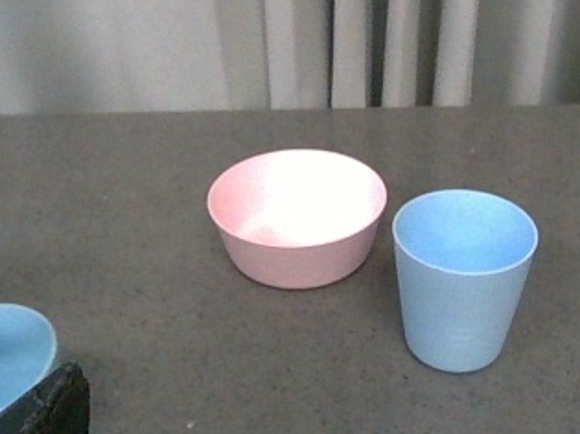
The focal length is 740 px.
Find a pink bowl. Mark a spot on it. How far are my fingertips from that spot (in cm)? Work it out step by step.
Where the fingertips would meet: at (385, 381), depth ≈ 10.0 cm
Pink bowl: at (297, 212), depth ≈ 55.3 cm
Ahead = object depth - fingertip depth = 55.3 - 10.0 = 45.3 cm
Right of the fingertips ≈ -3.1 cm
Down from the fingertips ≈ -2.6 cm
Distance = √(ahead² + right² + down²) = √(45.3² + (-3.1)² + (-2.6)²) = 45.5 cm
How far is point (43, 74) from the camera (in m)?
0.72
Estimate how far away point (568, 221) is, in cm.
55.8
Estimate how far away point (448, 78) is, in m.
0.71
